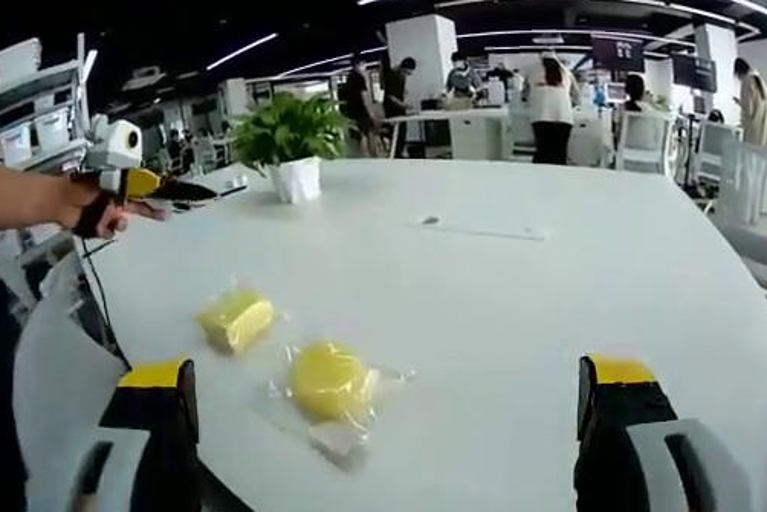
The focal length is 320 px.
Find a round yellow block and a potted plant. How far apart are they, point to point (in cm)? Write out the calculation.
Round yellow block: pixel (329, 379), depth ≈ 27.5 cm
Potted plant: pixel (284, 139), depth ≈ 79.4 cm
Gap across the image ≈ 42.1 cm
Depth gap = 79.4 - 27.5 = 51.9 cm
Straight-line distance = √(gap across the image² + depth gap²) = √(42.1² + 51.9²) = 66.8 cm
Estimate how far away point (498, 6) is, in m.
4.478
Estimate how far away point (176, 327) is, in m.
0.411
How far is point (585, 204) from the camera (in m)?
0.657
